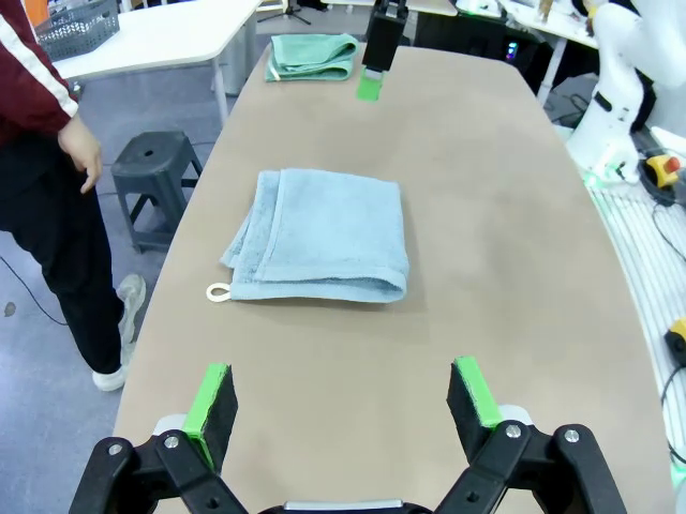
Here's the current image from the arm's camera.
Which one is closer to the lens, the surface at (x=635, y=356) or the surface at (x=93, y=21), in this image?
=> surface at (x=635, y=356)
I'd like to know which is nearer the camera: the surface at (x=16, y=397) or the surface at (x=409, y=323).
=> surface at (x=409, y=323)
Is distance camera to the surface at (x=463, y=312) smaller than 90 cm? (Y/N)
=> Y
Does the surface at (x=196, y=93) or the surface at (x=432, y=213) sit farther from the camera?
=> surface at (x=196, y=93)
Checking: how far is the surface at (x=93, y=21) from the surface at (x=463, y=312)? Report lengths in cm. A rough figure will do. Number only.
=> 130
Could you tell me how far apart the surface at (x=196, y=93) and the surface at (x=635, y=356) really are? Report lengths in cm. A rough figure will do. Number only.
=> 266
